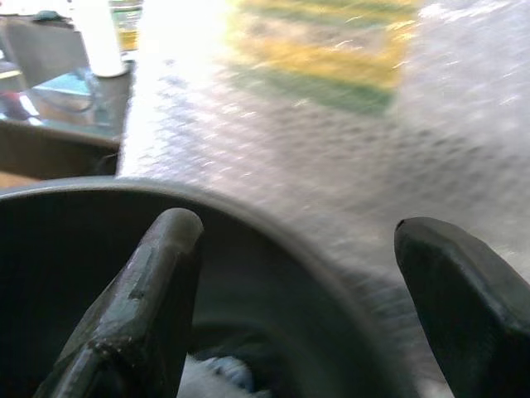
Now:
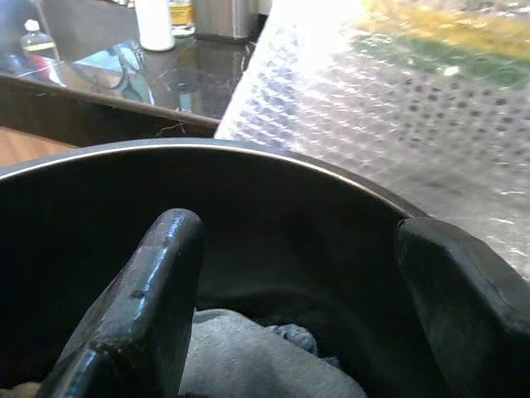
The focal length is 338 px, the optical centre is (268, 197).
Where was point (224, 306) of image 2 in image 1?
hidden
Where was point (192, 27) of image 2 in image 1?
hidden
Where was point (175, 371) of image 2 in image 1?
on the gripper
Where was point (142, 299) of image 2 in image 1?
on the gripper
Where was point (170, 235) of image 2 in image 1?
on the gripper
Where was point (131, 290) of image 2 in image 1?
on the gripper
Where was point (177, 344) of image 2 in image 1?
on the gripper
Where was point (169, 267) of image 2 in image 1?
on the gripper
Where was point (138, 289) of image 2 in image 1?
on the gripper
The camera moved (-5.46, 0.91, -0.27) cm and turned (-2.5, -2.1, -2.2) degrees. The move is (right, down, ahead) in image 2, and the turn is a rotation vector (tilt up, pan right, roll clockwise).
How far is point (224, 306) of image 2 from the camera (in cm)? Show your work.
Match in image 1: hidden, so can't triangulate
Depth by eye ≈ 28.3 cm
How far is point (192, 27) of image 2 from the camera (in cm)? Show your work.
Match in image 1: hidden, so can't triangulate
Depth by eye ≈ 62.3 cm
